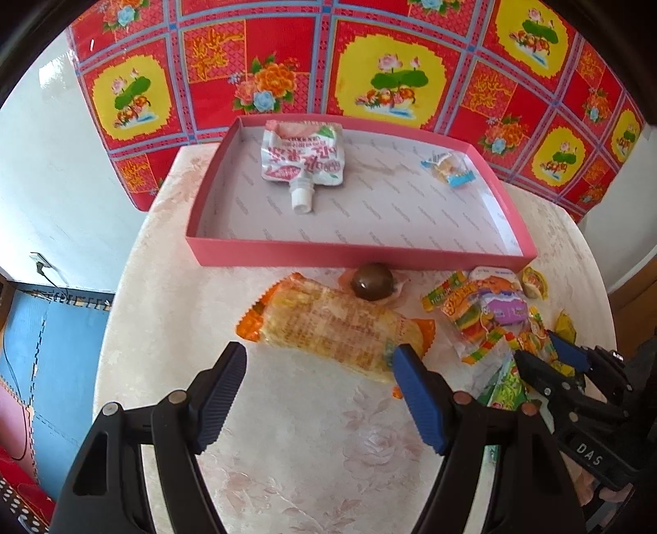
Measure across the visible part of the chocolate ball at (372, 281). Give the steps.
Real size ≈ 2.8 cm
Edge pixels: (351, 289), (393, 275)
Size in pixels = √((393 - 351)² + (289 - 275)²) = 44 px
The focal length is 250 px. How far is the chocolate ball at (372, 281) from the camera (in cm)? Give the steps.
Depth = focal length · real size / size in pixels = 250 · 2.8 / 44 = 15.9 cm
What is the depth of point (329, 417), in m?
0.122
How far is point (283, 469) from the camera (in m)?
0.105
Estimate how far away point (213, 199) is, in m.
0.178
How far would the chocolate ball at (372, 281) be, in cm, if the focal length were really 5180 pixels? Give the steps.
Depth = focal length · real size / size in pixels = 5180 · 2.8 / 44 = 329.6 cm
